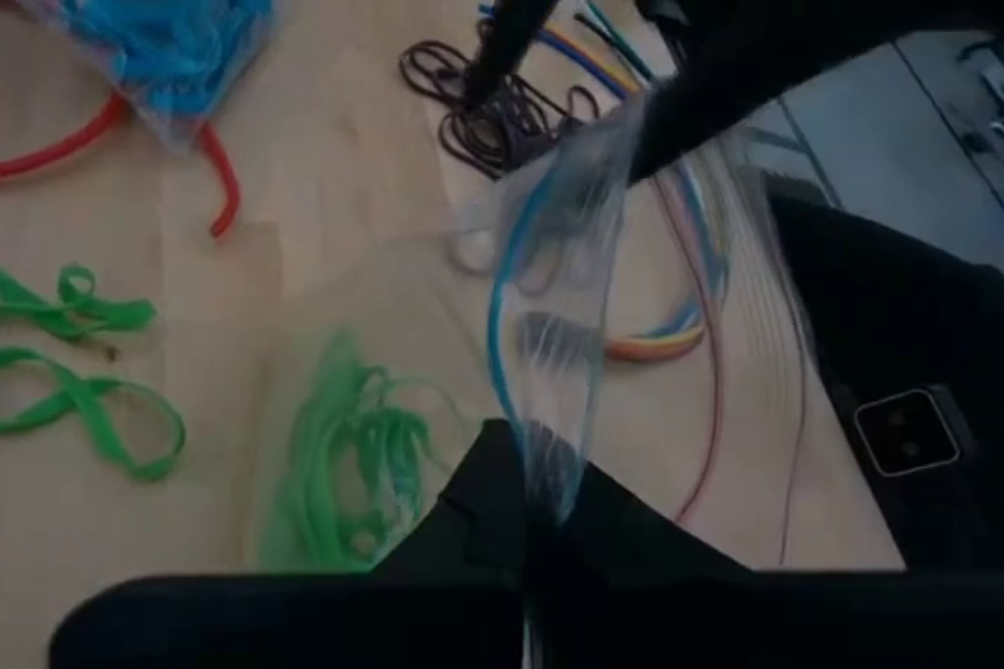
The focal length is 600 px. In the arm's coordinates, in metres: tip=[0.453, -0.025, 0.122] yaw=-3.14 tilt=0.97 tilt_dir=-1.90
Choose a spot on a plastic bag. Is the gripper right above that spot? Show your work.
Plastic bag: at (170, 47)
Where the gripper would land: (348, 565)
Error right in the picture ≈ -0.100 m
Error up in the picture ≈ 0.173 m
Picture right, in the arm's axes = (cos(yaw), sin(yaw)) = (cos(-3.14), sin(-3.14)) = (-1.000, -0.002)
Picture up, in the arm's axes = (-sin(yaw), cos(yaw)) = (0.002, -1.000)
Move = error right · picture right + error up · picture up = -0.100 · (-1.000, -0.002) + 0.173 · (0.002, -1.000) = (0.100, -0.173) m
Target = tip + move = (0.453, -0.025) + (0.100, -0.173) = (0.553, -0.198) m
Length of the move = √(0.100² + (-0.173)²) = 0.200 m
Lined up (within 0.02 m)? 0.200 ≥ 0.02, so no
